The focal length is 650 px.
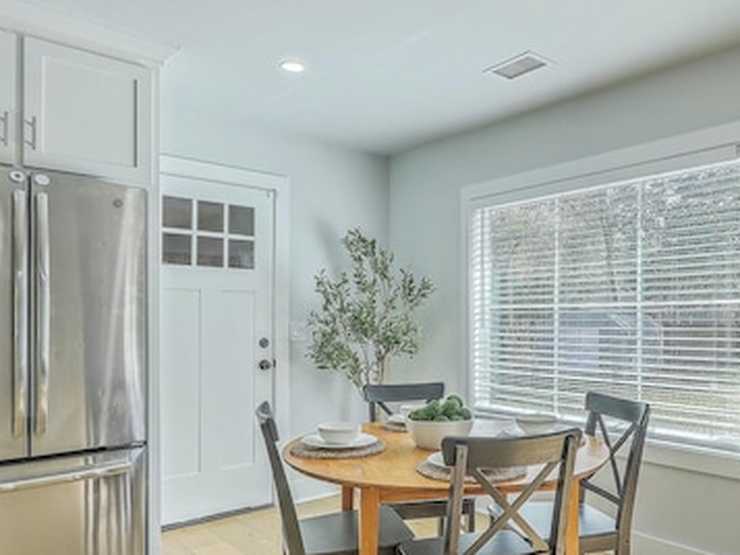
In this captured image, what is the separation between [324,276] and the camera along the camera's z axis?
4.51 metres

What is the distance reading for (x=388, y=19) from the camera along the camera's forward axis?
2756 mm

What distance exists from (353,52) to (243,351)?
6.51 feet

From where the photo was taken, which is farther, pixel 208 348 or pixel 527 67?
pixel 208 348

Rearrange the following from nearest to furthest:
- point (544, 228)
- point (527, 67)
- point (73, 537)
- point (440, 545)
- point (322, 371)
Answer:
1. point (440, 545)
2. point (73, 537)
3. point (527, 67)
4. point (544, 228)
5. point (322, 371)

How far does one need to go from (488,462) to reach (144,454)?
1.74 metres

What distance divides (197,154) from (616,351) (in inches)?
106

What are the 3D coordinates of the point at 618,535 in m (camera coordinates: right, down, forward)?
(0.93, 0.96, 2.28)

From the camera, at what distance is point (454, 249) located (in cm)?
431

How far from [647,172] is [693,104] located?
1.21ft

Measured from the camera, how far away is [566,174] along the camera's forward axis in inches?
140

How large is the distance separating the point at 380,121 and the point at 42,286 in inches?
87.6

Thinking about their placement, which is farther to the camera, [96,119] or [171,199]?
[171,199]

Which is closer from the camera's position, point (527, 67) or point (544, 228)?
point (527, 67)

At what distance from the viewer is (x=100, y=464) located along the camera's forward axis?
2732 millimetres

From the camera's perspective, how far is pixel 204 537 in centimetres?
366

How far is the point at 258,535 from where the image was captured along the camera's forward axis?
3.67 meters

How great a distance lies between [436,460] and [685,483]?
5.16ft

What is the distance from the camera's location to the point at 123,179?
296 centimetres

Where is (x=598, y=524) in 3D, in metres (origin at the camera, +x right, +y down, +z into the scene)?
(0.88, 0.96, 2.36)

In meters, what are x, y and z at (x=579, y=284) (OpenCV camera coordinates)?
(1.18, 0.04, 3.52)

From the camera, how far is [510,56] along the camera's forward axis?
3061mm

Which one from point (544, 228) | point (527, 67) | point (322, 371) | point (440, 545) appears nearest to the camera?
point (440, 545)
